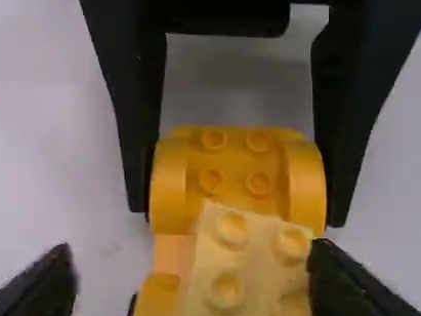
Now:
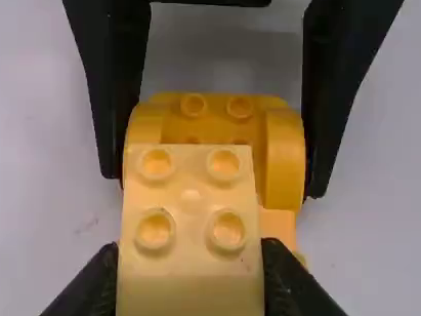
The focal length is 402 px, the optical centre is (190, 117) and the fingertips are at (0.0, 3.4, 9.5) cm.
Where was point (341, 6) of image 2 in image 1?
[355, 47]
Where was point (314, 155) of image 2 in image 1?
[334, 188]
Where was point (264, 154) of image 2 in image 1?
[286, 186]
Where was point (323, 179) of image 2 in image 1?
[342, 210]
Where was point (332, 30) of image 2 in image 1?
[344, 65]
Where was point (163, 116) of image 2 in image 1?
[186, 151]
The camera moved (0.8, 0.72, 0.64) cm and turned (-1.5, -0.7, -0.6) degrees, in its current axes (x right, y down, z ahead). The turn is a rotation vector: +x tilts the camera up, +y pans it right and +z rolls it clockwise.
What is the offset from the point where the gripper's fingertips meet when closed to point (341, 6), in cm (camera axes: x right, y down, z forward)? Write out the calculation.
Same point in image 1: (355, 47)
Lens distortion: small
Corrected for the turn = (355, 47) rotated by (1.5, 0.7, 0.6) degrees = (362, 37)
Disparity in y = 37 - 6 = 31 px
Pixels from centre = 37 - 117 = -80 px
Depth = (focal length * move down - pixels from centre * move ahead) / disparity = (402 * 0.72 - (-80) * 0.64) / 31 = (289.44 - (-51.2)) / 31 = 340.64 / 31 = 11.0 cm
Right of the camera = (x - centre x) * depth / focal length = (341 - 190) * 11.0 / 402 = 4.1 cm
Down from the camera = (y - centre y) * depth / focal length = (6 - 117) * 11.0 / 402 = -3.0 cm
Offset = (right, down, depth) - fingertips = (4.1, -3.0, 11.0) - (0.0, 3.4, 9.5) = (4.1, -6.4, 1.5) cm
Between the fingers? no
